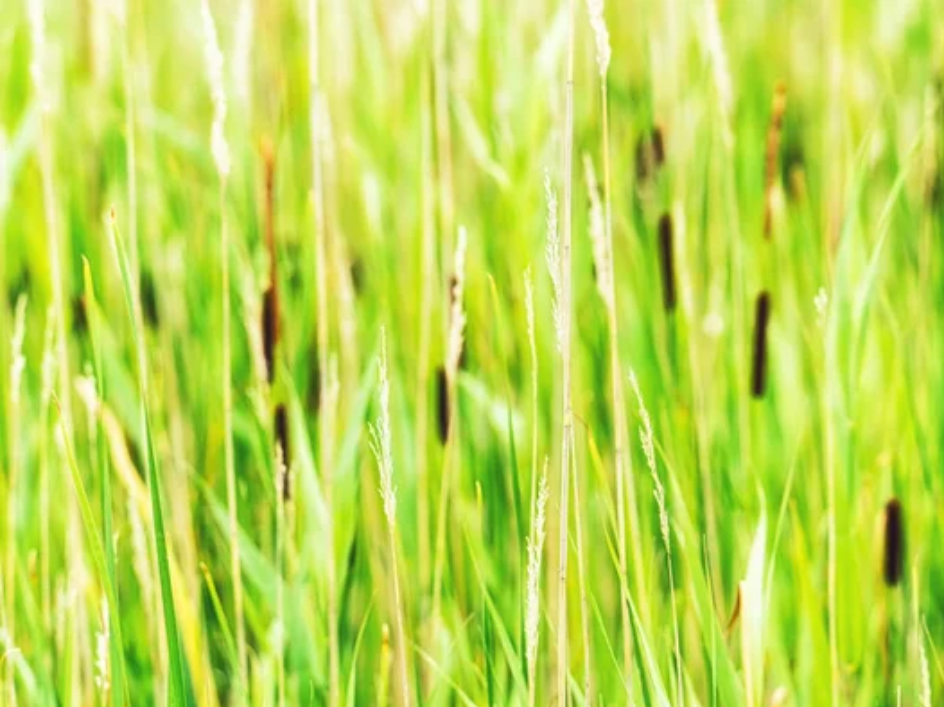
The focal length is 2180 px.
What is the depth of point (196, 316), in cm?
301.8
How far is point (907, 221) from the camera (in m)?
3.075
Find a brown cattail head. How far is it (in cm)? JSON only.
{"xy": [273, 282], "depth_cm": 260.1}
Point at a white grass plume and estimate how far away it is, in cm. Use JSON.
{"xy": [535, 571], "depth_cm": 213.7}
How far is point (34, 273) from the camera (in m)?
3.226
